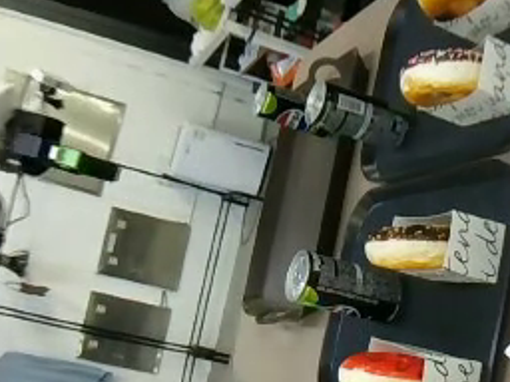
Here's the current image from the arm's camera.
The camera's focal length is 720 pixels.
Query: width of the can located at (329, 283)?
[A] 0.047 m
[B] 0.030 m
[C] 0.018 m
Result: [A] 0.047 m
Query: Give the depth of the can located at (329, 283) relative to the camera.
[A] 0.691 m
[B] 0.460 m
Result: [A] 0.691 m
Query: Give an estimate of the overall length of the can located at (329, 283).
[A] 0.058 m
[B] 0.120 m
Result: [B] 0.120 m
